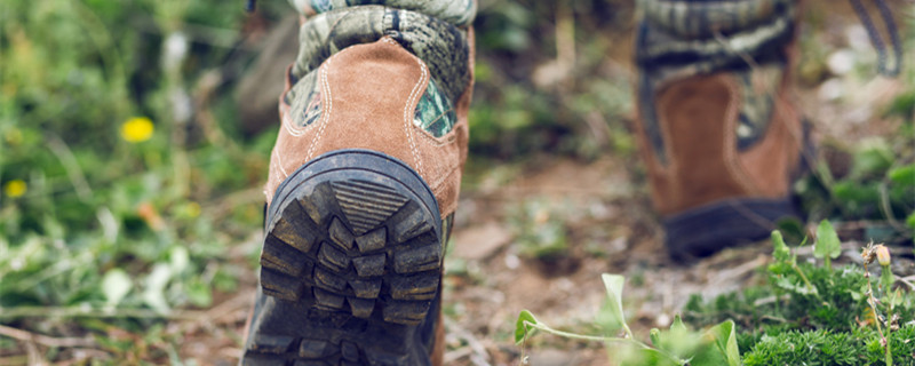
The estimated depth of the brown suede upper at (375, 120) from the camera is 48.4 cm.
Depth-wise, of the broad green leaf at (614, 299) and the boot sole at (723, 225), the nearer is the broad green leaf.
